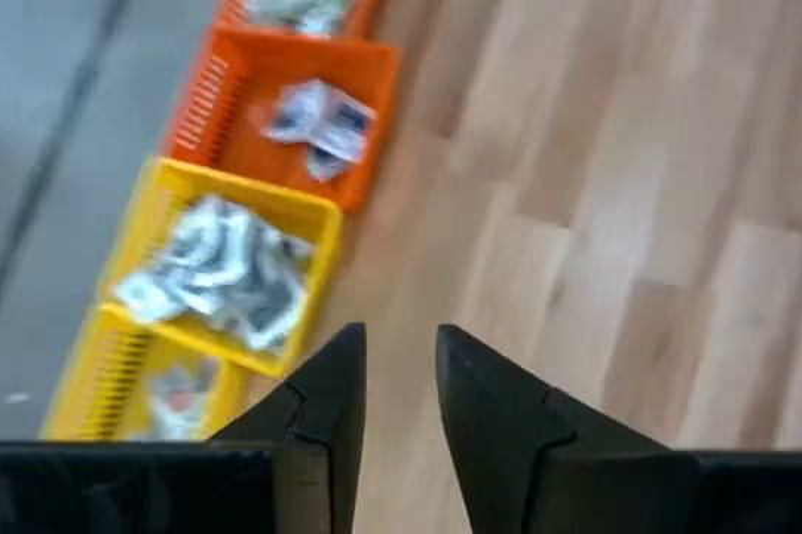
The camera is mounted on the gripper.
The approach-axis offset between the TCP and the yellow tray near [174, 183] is 10.1in.
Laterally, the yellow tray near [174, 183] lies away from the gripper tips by 5.8in left.
